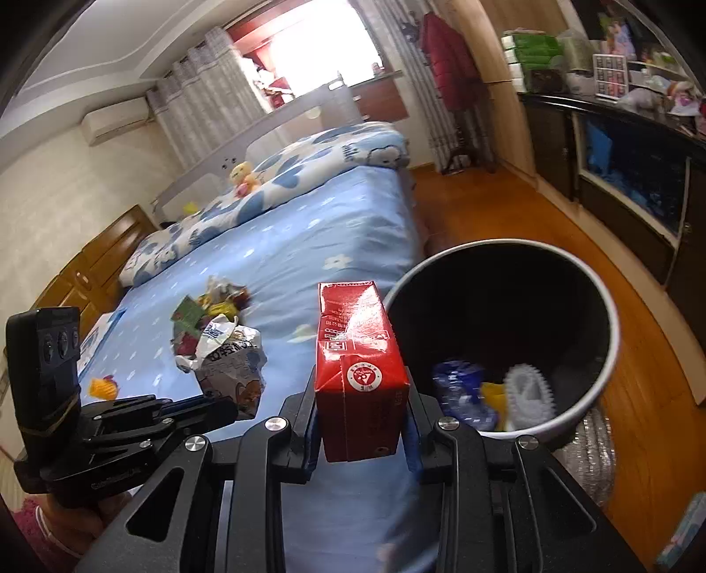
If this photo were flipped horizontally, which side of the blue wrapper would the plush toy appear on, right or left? Right
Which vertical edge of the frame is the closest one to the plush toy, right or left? Left
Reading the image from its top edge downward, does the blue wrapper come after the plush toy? Yes
